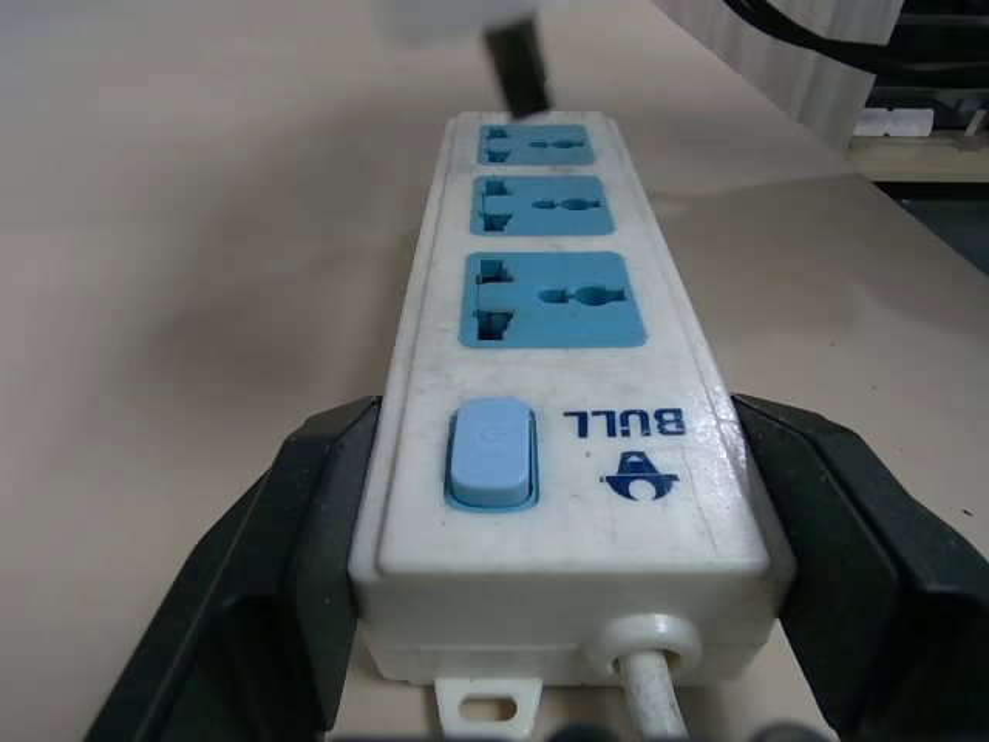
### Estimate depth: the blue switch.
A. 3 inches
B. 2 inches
A. 3 inches

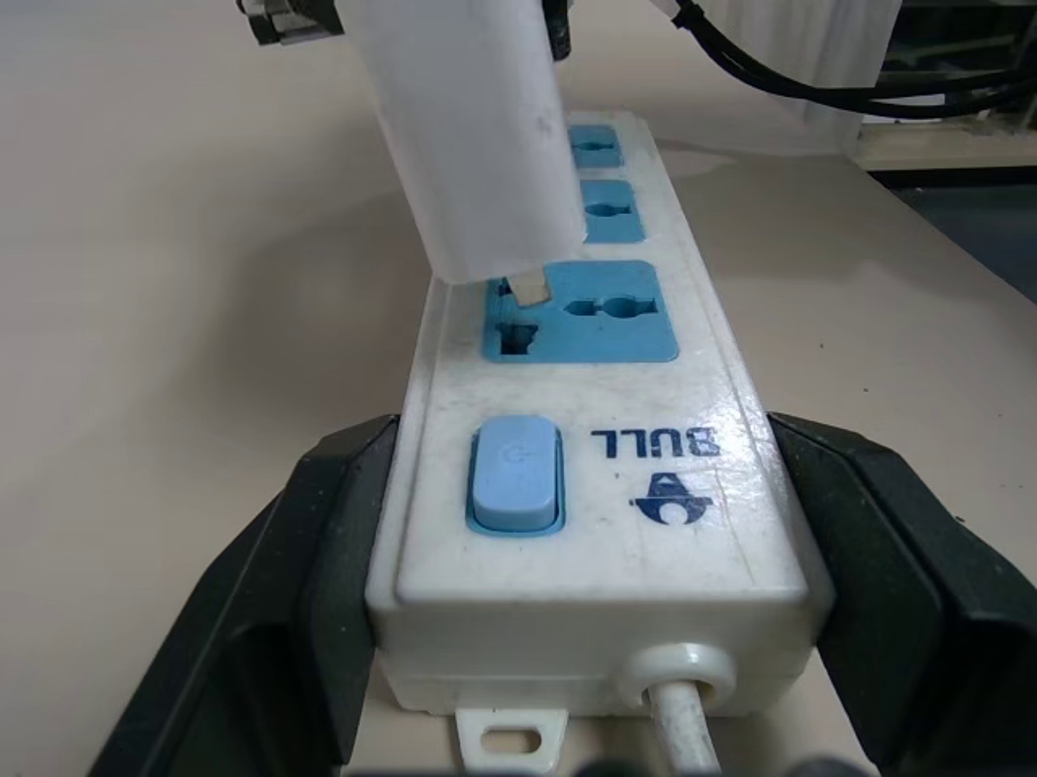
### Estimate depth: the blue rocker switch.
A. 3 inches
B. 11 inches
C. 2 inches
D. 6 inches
A. 3 inches

